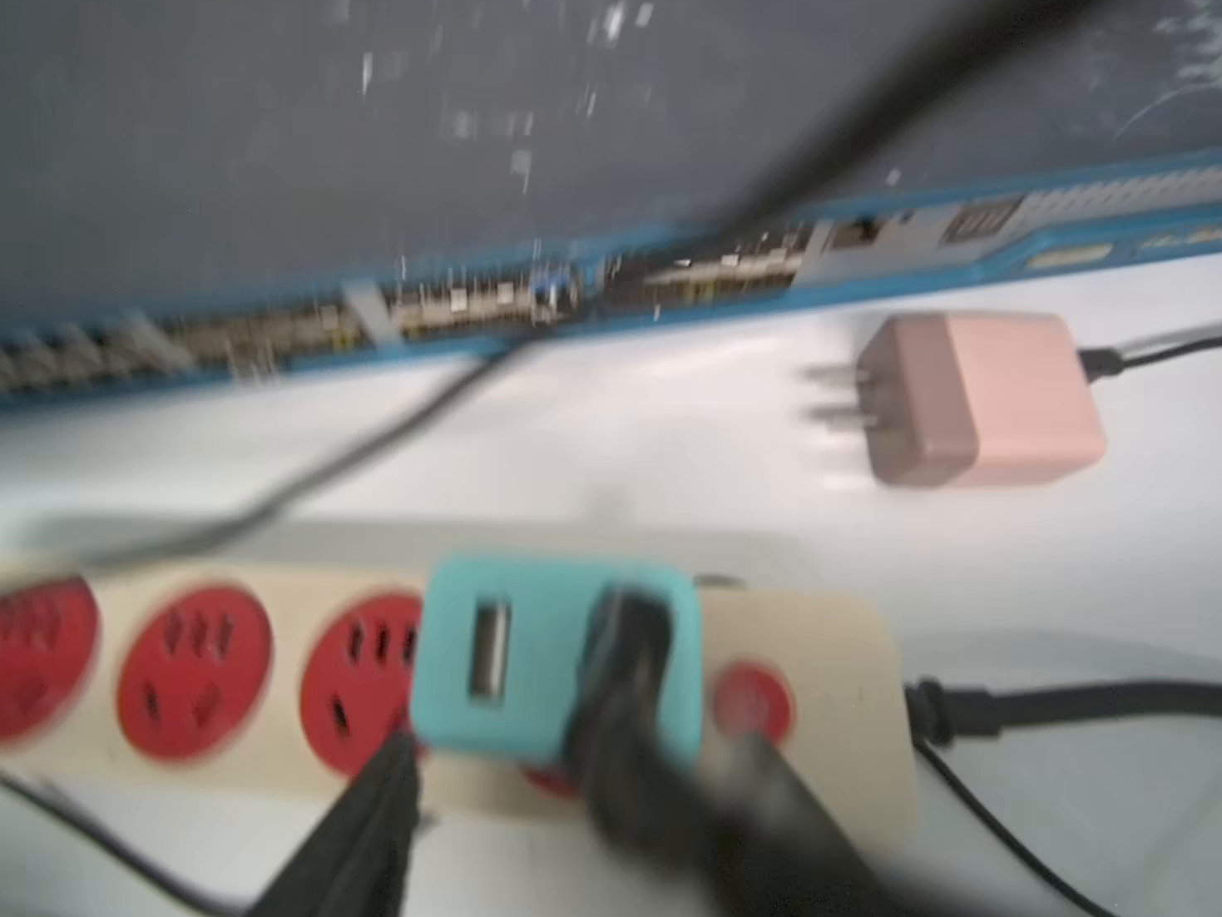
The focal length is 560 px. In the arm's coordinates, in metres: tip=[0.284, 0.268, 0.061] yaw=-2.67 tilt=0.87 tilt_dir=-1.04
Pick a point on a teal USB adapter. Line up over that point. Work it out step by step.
Teal USB adapter: at (557, 649)
Where the gripper would land: (574, 759)
Error right in the picture ≈ 0.000 m
Error up in the picture ≈ 0.015 m
Picture right, in the arm's axes = (cos(yaw), sin(yaw)) = (cos(-2.67), sin(-2.67)) = (-0.891, -0.454)
Picture up, in the arm's axes = (-sin(yaw), cos(yaw)) = (0.454, -0.891)
Move = error right × picture right + error up × picture up = 0.000 × (-0.891, -0.454) + 0.015 × (0.454, -0.891) = (0.007, -0.013) m
New position = tip + move = (0.284, 0.268) + (0.007, -0.013) = (0.291, 0.255) m
Length of the move = √(0.007² + (-0.013)²) = 0.015 m
Lined up before the move (within 0.02 m)? 0.015 < 0.02, so yes
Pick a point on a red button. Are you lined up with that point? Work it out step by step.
Red button: at (749, 703)
Where the gripper would land: (574, 759)
Error right in the picture ≈ 0.035 m
Error up in the picture ≈ 0.008 m
Picture right, in the arm's axes = (cos(yaw), sin(yaw)) = (cos(-2.67), sin(-2.67)) = (-0.891, -0.454)
Picture up, in the arm's axes = (-sin(yaw), cos(yaw)) = (0.454, -0.891)
Move = error right × picture right + error up × picture up = 0.035 × (-0.891, -0.454) + 0.008 × (0.454, -0.891) = (-0.028, -0.023) m
New position = tip + move = (0.284, 0.268) + (-0.028, -0.023) = (0.256, 0.245) m
Length of the move = √((-0.028)² + (-0.023)²) = 0.036 m
Lined up (within 0.02 m)? 0.036 ≥ 0.02, so no
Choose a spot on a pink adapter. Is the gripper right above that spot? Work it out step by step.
Pink adapter: at (986, 399)
Where the gripper would land: (574, 759)
Error right in the picture ≈ 0.102 m
Error up in the picture ≈ 0.074 m
Picture right, in the arm's axes = (cos(yaw), sin(yaw)) = (cos(-2.67), sin(-2.67)) = (-0.891, -0.454)
Picture up, in the arm's axes = (-sin(yaw), cos(yaw)) = (0.454, -0.891)
Move = error right × picture right + error up × picture up = 0.102 × (-0.891, -0.454) + 0.074 × (0.454, -0.891) = (-0.057, -0.112) m
New position = tip + move = (0.284, 0.268) + (-0.057, -0.112) = (0.227, 0.156) m
Length of the move = √((-0.057)² + (-0.112)²) = 0.126 m
Lined up (within 0.02 m)? 0.126 ≥ 0.02, so no
